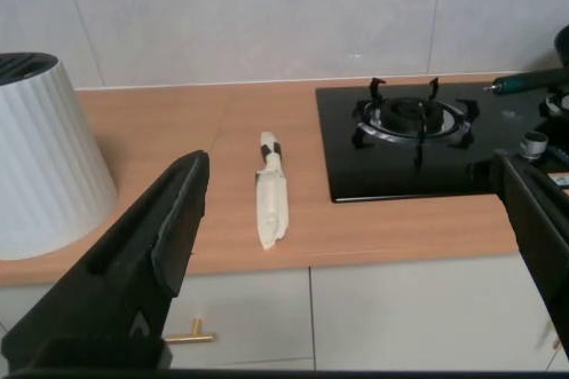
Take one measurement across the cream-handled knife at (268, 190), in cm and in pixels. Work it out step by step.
Physical span ~ 4.0 cm
Endpoints: (257, 190), (286, 190)
Span in the image = 286 - 257 = 29 px
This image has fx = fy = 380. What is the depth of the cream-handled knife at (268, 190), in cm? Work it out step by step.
Depth = focal length * physical span / span in the image = 380 * 4.0 / 29 = 52.4 cm
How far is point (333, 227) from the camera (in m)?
0.472
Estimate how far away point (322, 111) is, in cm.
71.0
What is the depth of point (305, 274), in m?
0.489
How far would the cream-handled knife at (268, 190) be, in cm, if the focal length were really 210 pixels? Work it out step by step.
Depth = focal length * physical span / span in the image = 210 * 4.0 / 29 = 29.0 cm
